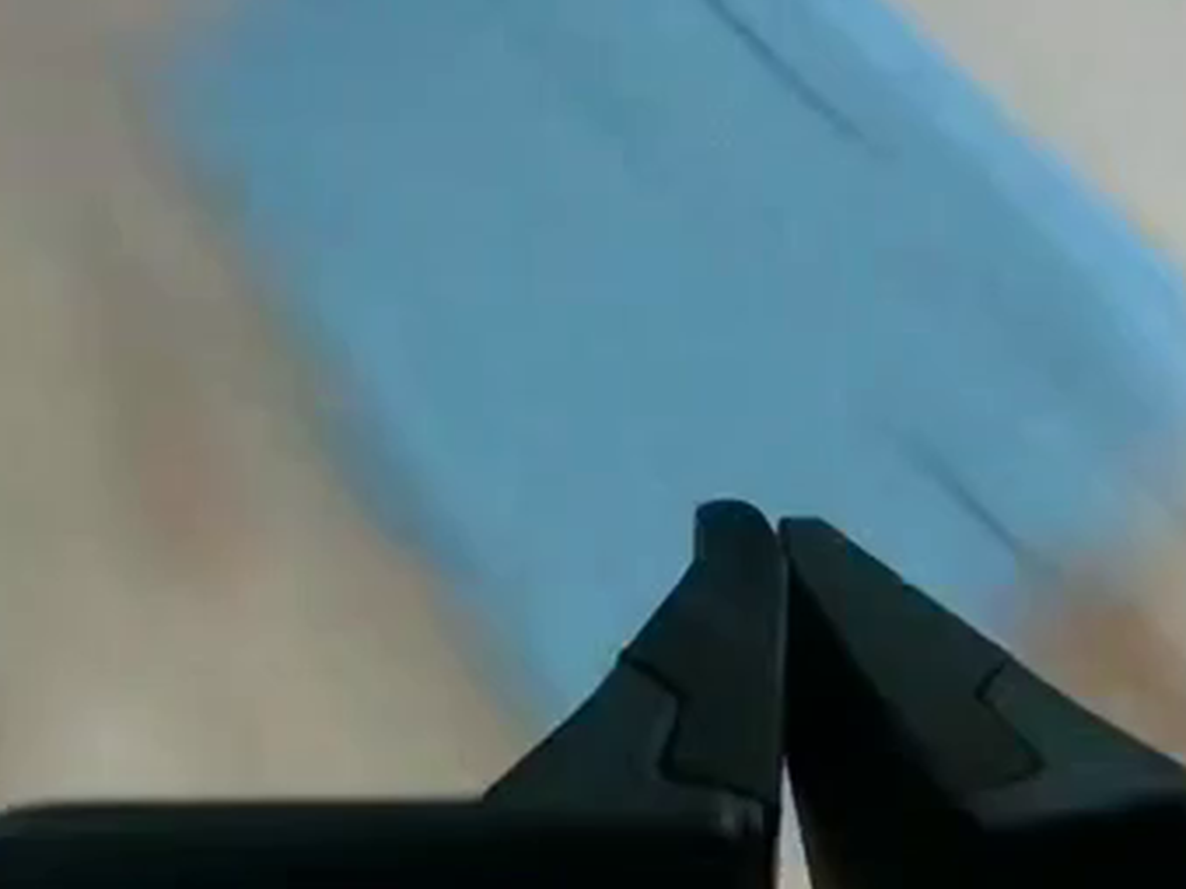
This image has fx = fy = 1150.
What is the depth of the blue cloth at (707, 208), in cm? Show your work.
Physical span ≈ 15.5 cm
Endpoints: (378, 494), (915, 29)
Span in pixels = sqrt((915 - 378)^2 + (494 - 29)^2) = 710 px
Distance from the camera = focal length * physical span / span in pixels = 1150 * 15.5 / 710 = 25.1 cm
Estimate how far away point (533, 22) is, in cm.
26.8
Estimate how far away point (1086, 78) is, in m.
0.212
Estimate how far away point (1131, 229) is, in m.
0.203
